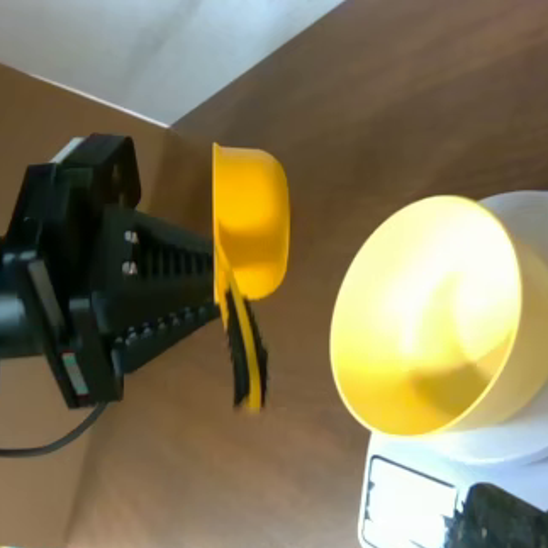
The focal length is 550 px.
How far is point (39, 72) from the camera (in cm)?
93.6
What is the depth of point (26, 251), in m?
0.201
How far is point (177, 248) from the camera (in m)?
0.251
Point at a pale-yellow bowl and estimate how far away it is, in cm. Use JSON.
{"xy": [448, 311], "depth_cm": 29.9}
